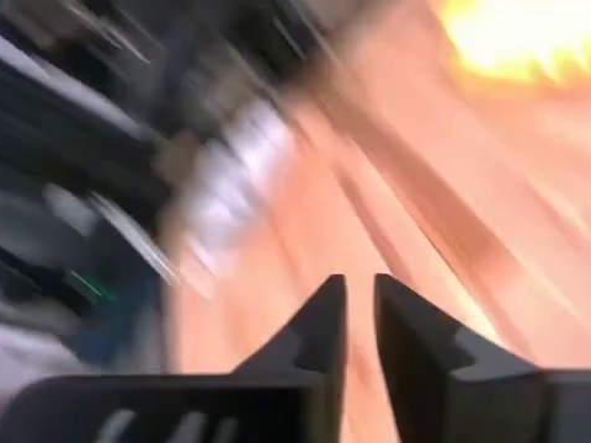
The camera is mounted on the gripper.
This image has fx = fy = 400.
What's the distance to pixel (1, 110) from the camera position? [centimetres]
55.9cm

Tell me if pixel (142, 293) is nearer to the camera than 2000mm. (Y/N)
Y

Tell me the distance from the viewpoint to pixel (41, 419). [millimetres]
37mm

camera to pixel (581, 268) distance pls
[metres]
0.241m

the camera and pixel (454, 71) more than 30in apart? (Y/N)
N

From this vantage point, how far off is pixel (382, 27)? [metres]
0.514m

